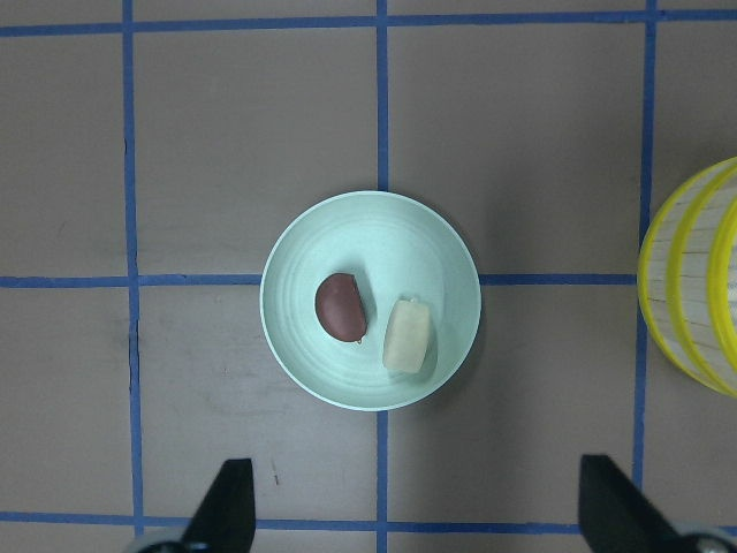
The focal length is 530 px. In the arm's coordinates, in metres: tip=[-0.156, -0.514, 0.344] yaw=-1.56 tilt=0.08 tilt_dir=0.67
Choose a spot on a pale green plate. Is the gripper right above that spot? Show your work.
Pale green plate: pixel (380, 236)
Spot straight below the gripper: (404, 327)
Error right in the image: about -0.021 m
Error up in the image: about 0.083 m
Image right, in the arm's axes = (cos(yaw), sin(yaw)) = (cos(-1.56), sin(-1.56)) = (0.011, -1.000)
Image up, in the arm's axes = (-sin(yaw), cos(yaw)) = (1.000, 0.011)
Move = error right * image right + error up * image up = -0.021 * (0.011, -1.000) + 0.083 * (1.000, 0.011) = (0.083, 0.022) m
Target = tip + move = (-0.156, -0.514) + (0.083, 0.022) = (-0.073, -0.492) m
Distance to move = sqrt(0.083^2 + 0.022^2) = 0.086 m
Lined up (within 0.02 m)? 0.086 >= 0.02, so no
